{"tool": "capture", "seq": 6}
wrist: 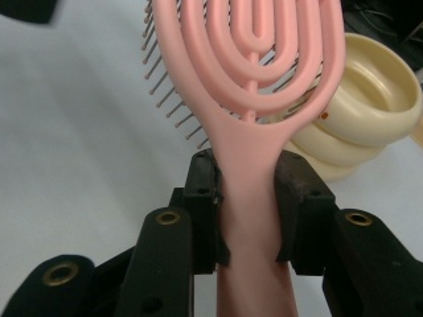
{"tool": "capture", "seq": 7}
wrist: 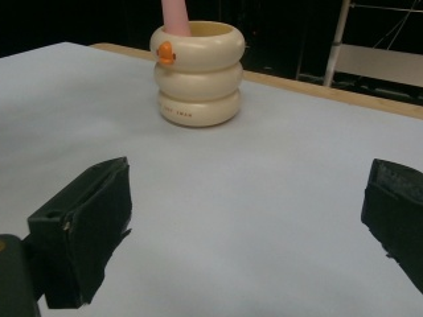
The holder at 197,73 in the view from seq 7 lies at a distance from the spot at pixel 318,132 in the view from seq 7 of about 149 mm.
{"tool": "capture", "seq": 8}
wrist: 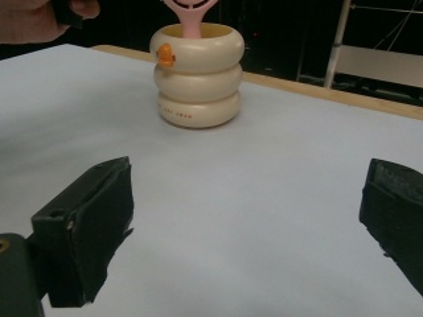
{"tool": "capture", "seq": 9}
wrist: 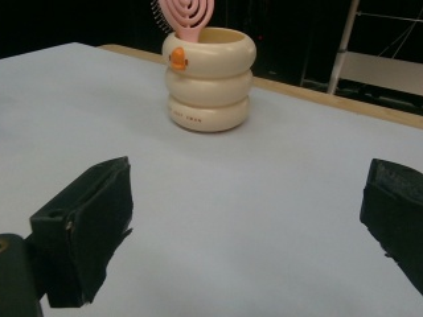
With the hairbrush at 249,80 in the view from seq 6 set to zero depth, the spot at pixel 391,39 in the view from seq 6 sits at 1529 mm.
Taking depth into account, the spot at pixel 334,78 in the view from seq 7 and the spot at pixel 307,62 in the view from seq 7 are 304 mm apart.
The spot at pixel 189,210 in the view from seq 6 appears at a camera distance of 76 mm.
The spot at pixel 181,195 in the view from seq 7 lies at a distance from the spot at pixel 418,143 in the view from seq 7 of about 259 mm.
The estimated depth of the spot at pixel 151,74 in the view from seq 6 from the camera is 288 mm.
